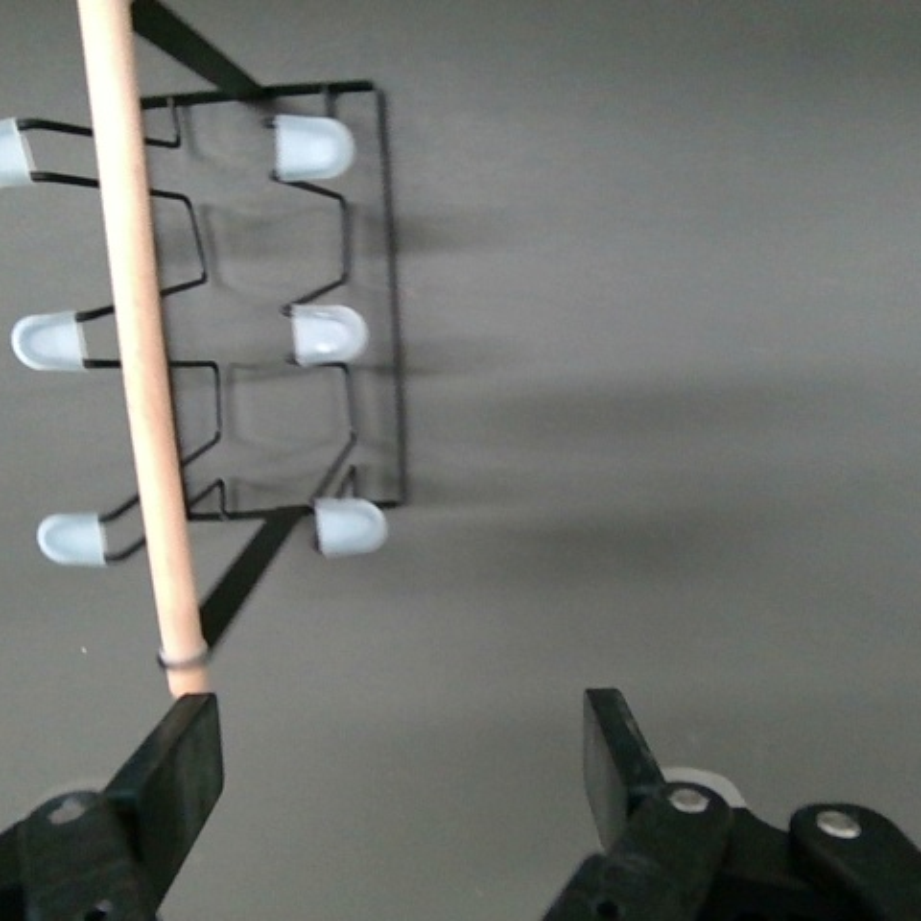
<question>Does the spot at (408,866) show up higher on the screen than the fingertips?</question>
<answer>No.</answer>
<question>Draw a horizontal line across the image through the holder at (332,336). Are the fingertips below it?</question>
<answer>Yes.</answer>
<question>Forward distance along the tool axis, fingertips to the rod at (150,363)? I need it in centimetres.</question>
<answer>7.9 centimetres.</answer>
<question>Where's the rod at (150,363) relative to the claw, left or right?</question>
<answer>Left.</answer>
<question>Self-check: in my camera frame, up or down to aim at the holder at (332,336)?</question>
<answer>Up.</answer>
